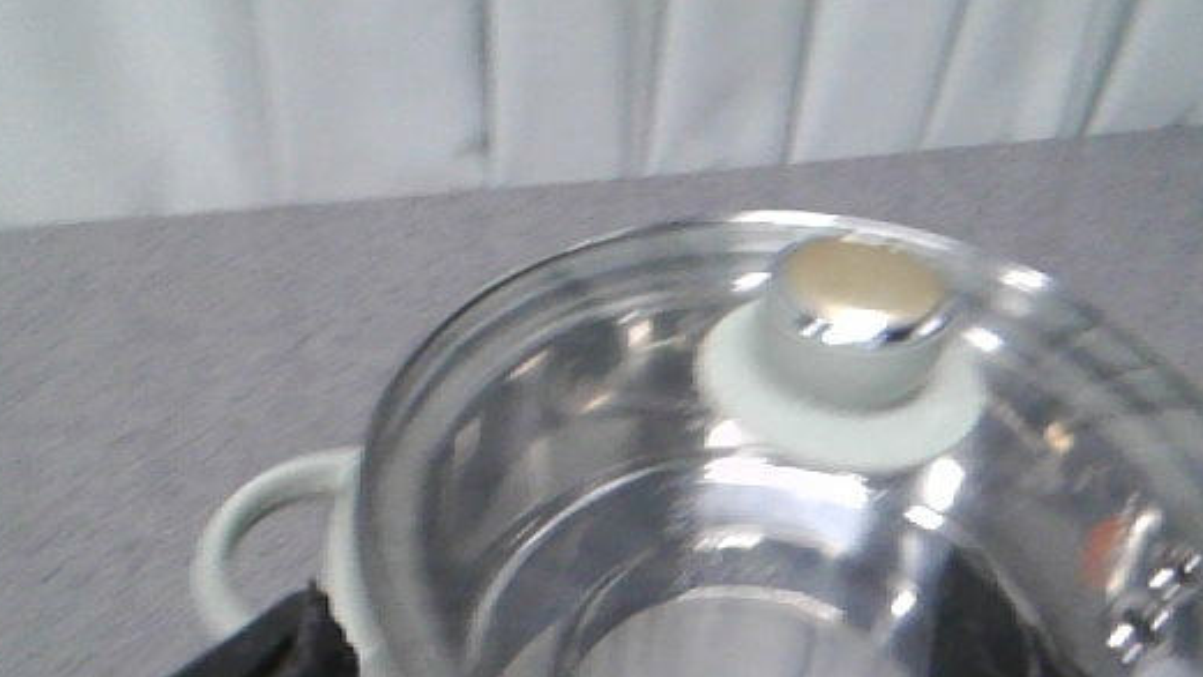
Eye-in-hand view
Tell me the width of the round knob seen at (855,320) in the real world.
A. 1.0cm
B. 0.5cm
C. 2.0cm
D. 4.1cm

D. 4.1cm

Distance of the lid seen at (915,384) relative to the round knob seen at (855,320)?

2.5cm

How far from the camera would you say the round knob seen at (855,320) is?
A. 44.6cm
B. 25.7cm
C. 77.4cm
D. 14.8cm

B. 25.7cm

How far from the camera would you say the lid seen at (915,384) is?
A. 100.3cm
B. 27.0cm
C. 14.0cm
D. 52.0cm

B. 27.0cm

